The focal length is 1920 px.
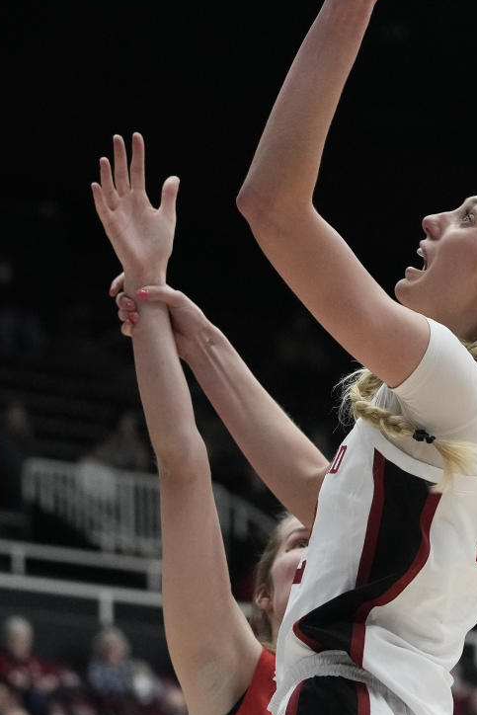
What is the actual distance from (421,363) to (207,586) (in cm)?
90

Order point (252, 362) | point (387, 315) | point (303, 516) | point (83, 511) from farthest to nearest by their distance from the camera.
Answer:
point (252, 362)
point (83, 511)
point (303, 516)
point (387, 315)

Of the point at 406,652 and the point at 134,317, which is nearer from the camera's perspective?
the point at 406,652

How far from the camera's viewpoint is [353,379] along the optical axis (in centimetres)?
382

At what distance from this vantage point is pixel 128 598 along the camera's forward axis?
14.5m

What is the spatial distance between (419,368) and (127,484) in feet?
45.8

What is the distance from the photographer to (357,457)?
2.96 metres

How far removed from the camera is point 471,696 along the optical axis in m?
13.9

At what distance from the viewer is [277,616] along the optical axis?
3799 millimetres

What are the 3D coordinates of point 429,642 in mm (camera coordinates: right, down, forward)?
(291, 434, 2921)

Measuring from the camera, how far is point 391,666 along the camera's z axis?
9.33 feet

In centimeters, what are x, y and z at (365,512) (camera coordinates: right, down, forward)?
(19, 23, 291)

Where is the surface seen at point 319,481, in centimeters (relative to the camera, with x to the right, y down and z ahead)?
(14, 22, 340)

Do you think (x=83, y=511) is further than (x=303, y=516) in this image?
Yes

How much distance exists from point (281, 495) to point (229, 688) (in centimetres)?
39

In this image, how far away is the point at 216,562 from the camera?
11.8 ft

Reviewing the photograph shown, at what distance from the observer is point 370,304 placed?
2789 millimetres

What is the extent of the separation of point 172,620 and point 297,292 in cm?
89

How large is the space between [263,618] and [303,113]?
5.05 ft

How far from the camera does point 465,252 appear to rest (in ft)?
10.2

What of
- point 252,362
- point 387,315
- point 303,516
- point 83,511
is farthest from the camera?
point 252,362

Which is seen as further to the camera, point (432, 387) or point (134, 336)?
point (134, 336)

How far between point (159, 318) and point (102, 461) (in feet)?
43.2
